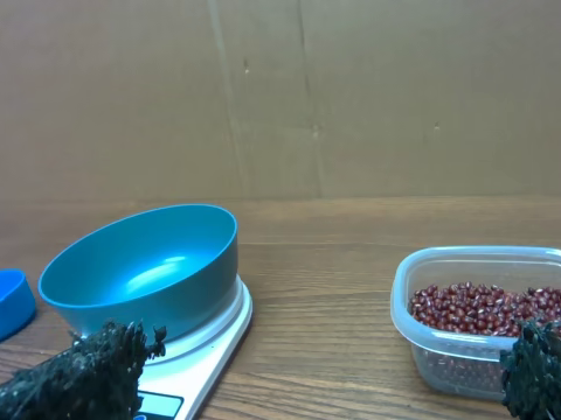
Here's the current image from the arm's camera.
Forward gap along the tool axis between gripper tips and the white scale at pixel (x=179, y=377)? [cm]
About 15 centimeters, forward only.
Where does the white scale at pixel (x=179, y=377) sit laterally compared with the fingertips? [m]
0.12 meters to the left or so.
